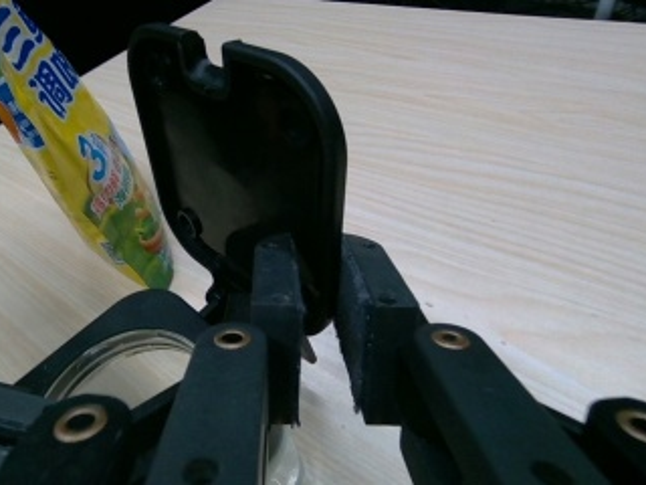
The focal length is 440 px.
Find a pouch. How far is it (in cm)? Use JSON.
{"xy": [81, 142], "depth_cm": 19.9}
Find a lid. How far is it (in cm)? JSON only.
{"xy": [253, 152], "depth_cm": 9.2}
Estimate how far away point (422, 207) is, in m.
0.274
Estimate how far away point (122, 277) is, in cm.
27.7
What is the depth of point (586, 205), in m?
0.253
